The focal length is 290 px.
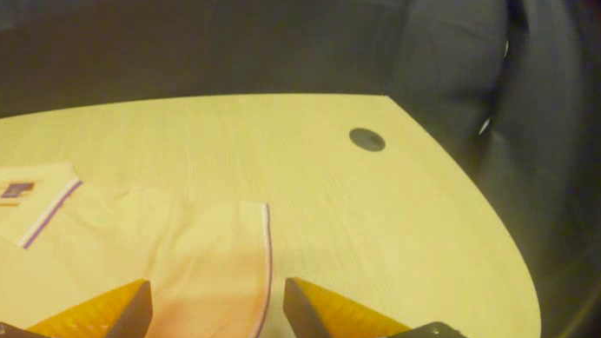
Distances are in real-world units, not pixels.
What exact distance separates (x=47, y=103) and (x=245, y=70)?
369mm

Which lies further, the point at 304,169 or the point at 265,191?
the point at 304,169

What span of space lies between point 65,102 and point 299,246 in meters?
0.46

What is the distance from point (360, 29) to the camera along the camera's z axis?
438 millimetres

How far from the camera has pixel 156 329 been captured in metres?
0.15

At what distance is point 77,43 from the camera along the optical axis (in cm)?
28.8

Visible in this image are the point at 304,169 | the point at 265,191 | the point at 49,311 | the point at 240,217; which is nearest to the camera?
the point at 49,311

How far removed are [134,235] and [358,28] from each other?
0.49 m

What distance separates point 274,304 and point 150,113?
0.36 metres

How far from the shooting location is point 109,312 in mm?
85

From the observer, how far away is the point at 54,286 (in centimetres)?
13.9

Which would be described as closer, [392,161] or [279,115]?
[392,161]

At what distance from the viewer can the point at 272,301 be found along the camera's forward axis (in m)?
0.19

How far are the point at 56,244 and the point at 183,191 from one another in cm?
14.6

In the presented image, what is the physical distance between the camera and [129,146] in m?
0.31

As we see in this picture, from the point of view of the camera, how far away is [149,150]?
30.9cm

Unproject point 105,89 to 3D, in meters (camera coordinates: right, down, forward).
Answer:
(-0.314, -0.156, 0.361)

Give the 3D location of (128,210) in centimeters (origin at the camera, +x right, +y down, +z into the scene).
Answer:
(-16.5, 4.8, 23.1)

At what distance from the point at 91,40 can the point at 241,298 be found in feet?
1.48

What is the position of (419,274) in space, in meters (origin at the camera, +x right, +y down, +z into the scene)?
(0.122, 0.110, 0.235)

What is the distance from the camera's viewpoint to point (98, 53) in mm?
316

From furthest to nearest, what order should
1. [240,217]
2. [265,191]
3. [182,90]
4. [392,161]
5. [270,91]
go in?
[270,91]
[182,90]
[392,161]
[265,191]
[240,217]

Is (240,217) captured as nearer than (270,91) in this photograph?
Yes
